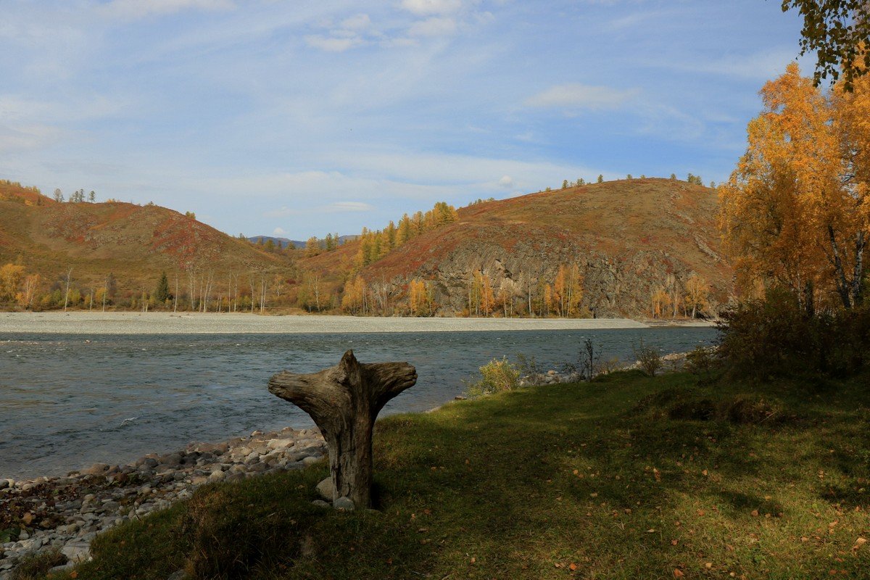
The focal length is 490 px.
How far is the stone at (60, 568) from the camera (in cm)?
670.9
